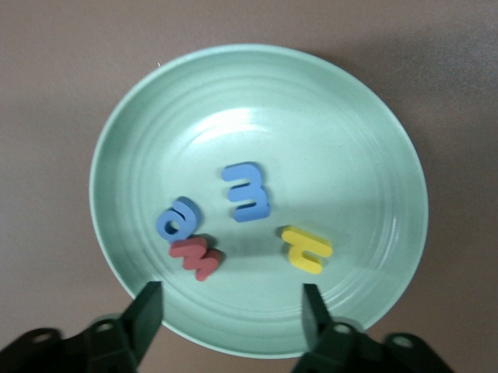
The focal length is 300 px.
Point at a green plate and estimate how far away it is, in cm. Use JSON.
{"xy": [277, 108], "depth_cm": 17.4}
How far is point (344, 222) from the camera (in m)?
0.19
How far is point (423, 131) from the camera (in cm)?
17.1
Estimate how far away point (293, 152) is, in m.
0.18
